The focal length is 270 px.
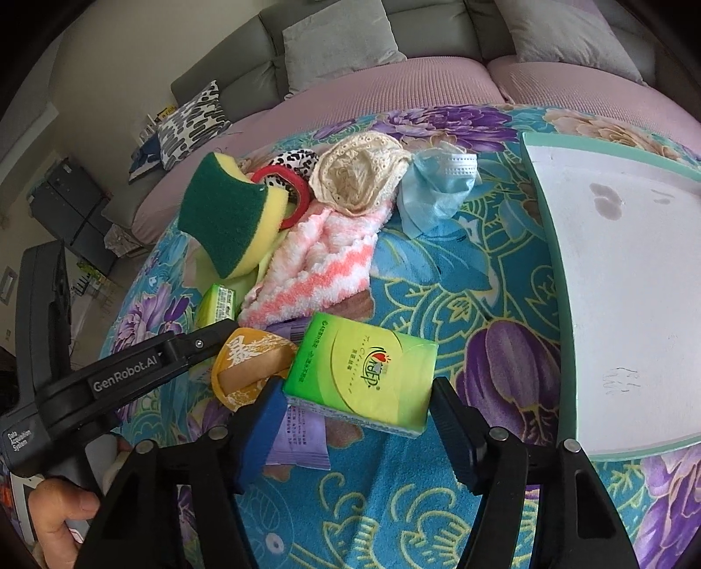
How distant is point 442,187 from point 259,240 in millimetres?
128

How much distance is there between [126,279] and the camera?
197.3cm

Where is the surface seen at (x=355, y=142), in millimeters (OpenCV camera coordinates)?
(0, -130, 181)

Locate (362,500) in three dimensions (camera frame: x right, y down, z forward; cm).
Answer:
(0.4, 9.7, 11.1)

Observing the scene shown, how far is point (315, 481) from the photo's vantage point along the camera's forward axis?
0.124 meters

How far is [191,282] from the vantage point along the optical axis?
0.269m

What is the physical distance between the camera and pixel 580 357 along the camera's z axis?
0.332ft

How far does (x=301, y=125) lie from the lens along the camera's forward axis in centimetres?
42.3

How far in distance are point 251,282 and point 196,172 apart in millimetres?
108

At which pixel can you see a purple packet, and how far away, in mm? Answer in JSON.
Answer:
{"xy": [298, 442], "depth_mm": 126}

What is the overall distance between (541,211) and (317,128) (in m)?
0.388

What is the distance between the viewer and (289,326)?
167 millimetres

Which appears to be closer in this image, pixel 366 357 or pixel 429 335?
pixel 366 357

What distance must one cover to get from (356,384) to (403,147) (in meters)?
0.250

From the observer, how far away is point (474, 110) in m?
0.243

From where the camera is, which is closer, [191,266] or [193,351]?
[193,351]

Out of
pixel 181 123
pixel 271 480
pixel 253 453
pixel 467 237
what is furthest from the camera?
pixel 181 123

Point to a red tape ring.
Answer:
(301, 191)

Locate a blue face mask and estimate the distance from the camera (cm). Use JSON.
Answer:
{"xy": [433, 192], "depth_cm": 15.9}

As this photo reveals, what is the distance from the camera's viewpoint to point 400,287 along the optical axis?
165 millimetres

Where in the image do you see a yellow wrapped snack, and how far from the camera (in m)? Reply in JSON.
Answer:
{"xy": [249, 363], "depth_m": 0.129}
